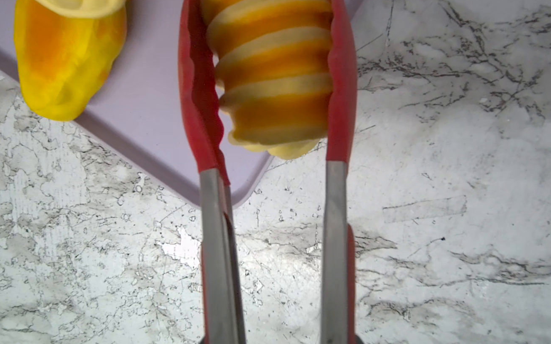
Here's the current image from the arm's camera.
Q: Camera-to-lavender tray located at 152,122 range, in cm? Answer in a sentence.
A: The camera is 21 cm from the lavender tray located at 152,122.
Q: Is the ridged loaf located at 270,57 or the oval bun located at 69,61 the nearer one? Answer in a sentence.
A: The closer one is the ridged loaf.
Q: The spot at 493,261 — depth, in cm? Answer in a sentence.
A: It's roughly 20 cm from the lens.
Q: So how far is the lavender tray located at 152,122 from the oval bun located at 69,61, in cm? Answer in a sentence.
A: It comes to 6 cm.
